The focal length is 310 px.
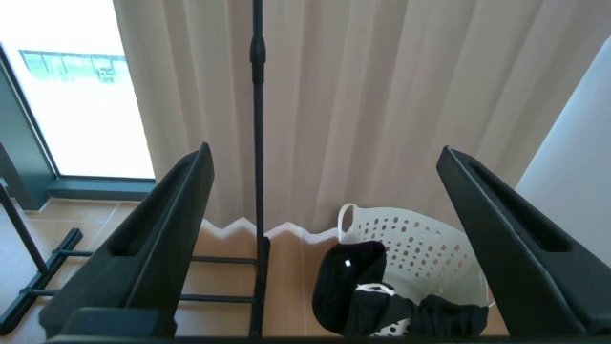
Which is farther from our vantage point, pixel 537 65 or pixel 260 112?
pixel 537 65

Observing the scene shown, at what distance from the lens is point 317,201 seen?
4.007 ft

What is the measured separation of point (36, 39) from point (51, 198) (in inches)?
27.22

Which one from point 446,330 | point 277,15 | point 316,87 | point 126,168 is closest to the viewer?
point 446,330

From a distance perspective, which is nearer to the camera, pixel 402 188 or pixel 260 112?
pixel 260 112

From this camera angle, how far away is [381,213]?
3.385 ft

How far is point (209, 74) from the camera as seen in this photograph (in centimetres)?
94.0

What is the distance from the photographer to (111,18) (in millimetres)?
1057

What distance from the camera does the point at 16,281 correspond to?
1.060m

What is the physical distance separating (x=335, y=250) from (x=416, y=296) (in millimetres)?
509

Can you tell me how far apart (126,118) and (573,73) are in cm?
162.1

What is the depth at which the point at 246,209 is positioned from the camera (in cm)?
131.0

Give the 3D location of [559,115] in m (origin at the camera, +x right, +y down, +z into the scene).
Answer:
(0.859, -0.195, 1.039)

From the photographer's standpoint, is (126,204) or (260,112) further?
(126,204)

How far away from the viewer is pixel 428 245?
105.6 centimetres

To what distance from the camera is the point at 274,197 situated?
122.2 cm

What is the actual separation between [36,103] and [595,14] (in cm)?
195.1

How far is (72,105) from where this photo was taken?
1.243 meters

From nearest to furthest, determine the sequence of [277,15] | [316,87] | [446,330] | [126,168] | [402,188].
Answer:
[446,330] → [277,15] → [316,87] → [402,188] → [126,168]

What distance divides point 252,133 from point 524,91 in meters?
0.912

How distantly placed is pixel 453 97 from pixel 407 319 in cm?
69.3

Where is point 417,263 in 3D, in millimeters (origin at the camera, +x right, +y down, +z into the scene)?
(400, 324, 1107)

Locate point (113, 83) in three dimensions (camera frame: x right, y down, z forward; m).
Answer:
(-0.755, -0.348, 1.197)
